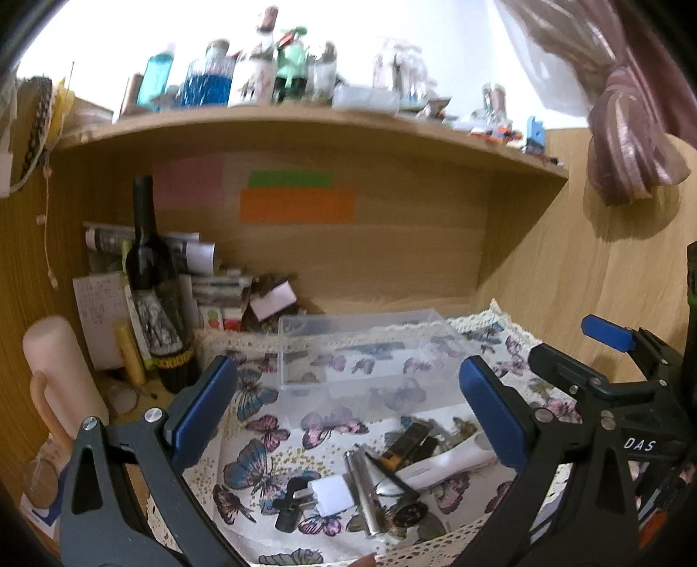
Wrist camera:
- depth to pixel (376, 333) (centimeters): 47.8
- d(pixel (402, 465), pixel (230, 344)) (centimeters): 29.7
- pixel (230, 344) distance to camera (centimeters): 37.7
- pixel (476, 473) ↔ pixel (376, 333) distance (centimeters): 30.4
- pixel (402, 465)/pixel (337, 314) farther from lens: pixel (337, 314)
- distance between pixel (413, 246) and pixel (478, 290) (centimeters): 21.5
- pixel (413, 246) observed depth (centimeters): 53.2
